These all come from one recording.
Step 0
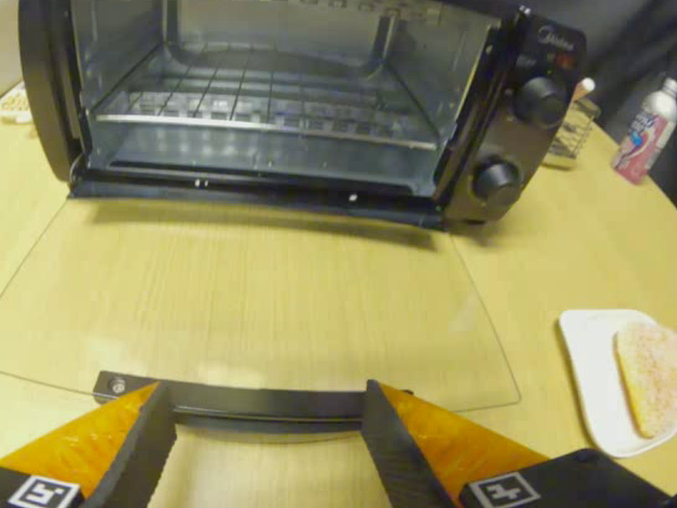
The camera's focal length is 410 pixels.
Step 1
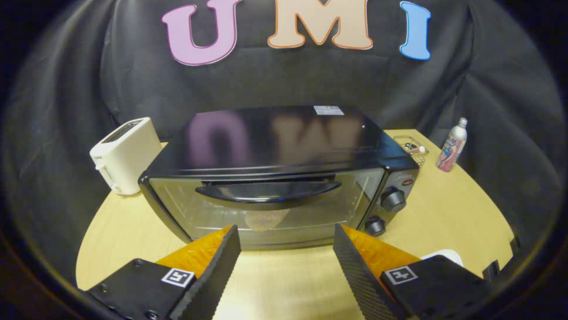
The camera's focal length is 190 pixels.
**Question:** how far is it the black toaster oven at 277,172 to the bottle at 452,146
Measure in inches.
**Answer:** 20.6

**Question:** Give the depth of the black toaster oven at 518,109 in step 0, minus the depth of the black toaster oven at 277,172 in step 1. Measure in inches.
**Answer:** 1.5

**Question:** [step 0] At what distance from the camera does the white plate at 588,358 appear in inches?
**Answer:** 9.4

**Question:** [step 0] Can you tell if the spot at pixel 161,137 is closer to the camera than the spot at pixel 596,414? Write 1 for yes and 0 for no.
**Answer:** 0

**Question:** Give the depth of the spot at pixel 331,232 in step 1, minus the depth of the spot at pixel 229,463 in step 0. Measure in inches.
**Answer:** 3.7

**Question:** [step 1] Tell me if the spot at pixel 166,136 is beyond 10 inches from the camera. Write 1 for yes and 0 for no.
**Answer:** 1

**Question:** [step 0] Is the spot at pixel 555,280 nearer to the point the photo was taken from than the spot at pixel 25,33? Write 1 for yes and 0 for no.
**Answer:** 0

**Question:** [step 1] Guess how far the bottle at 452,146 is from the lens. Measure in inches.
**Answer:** 15.2

